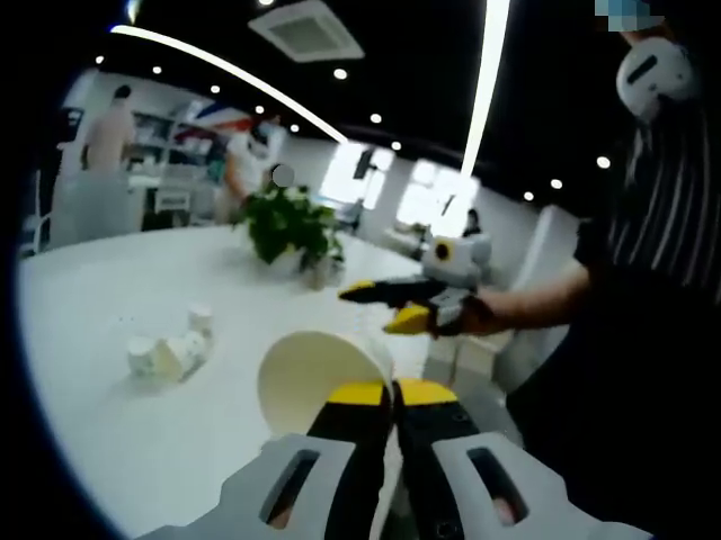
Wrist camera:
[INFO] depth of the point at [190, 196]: 193 cm
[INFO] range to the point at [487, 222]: 482 cm
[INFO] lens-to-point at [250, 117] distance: 399 cm
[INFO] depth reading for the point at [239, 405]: 29 cm
